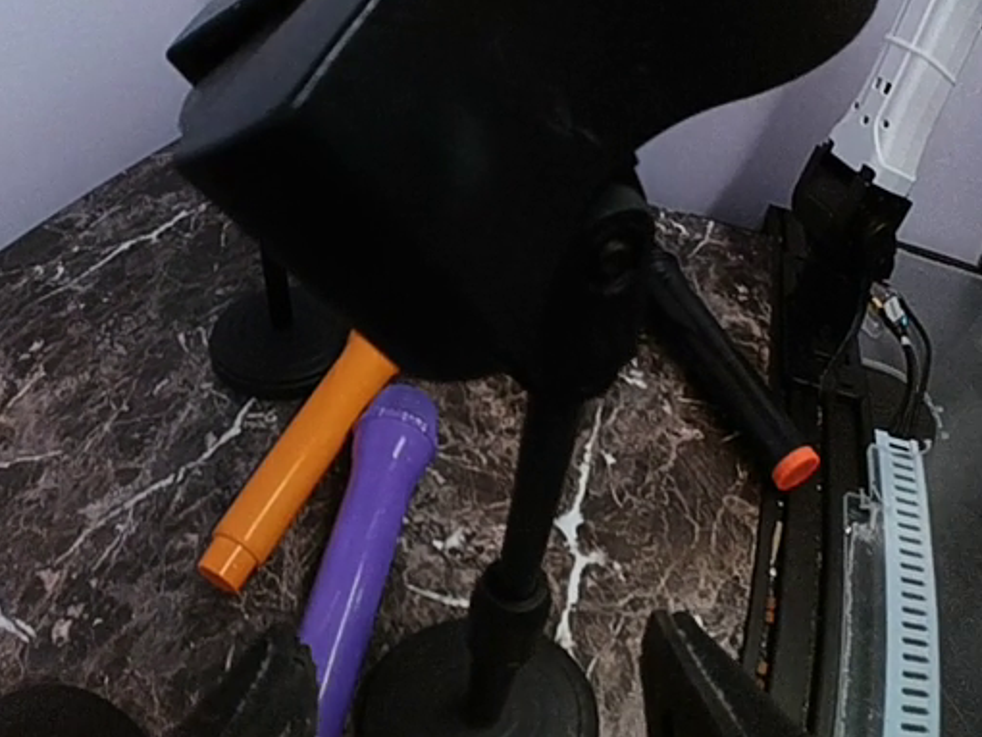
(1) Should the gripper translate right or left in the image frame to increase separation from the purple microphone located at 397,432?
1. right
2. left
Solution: 1
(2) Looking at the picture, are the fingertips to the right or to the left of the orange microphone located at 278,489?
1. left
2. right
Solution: 2
